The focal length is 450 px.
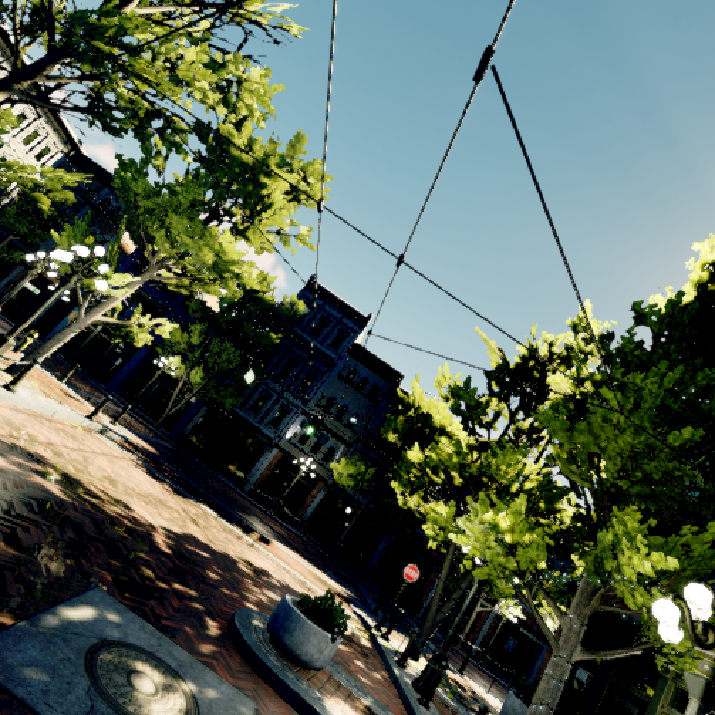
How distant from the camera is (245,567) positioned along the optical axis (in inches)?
391

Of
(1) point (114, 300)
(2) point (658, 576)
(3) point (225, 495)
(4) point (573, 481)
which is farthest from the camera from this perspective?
(3) point (225, 495)

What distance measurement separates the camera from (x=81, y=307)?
1202 centimetres

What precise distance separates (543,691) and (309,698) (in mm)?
4106

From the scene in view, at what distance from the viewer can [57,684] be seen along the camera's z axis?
3122 mm

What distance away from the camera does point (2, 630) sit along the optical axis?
327 cm

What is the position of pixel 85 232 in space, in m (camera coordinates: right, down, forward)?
(-7.15, -3.27, 12.37)

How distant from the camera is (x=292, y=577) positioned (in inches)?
491

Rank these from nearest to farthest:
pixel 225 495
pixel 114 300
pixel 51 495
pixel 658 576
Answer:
pixel 51 495
pixel 658 576
pixel 114 300
pixel 225 495

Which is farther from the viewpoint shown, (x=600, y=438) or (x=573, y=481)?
(x=573, y=481)

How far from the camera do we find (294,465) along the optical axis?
1158 inches

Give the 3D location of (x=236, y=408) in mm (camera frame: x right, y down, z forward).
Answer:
(-7820, 3424, 29881)

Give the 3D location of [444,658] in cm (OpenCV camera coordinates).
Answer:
(182, 628, 921)

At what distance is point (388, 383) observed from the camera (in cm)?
3189

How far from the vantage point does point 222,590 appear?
7430 millimetres

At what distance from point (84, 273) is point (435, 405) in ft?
56.6

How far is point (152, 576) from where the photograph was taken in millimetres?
6057

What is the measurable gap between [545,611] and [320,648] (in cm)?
1462

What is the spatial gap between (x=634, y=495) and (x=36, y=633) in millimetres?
7837

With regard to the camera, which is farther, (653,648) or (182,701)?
(653,648)

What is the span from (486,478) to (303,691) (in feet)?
26.4

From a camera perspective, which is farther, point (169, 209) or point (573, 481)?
point (169, 209)

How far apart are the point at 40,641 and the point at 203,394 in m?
24.8
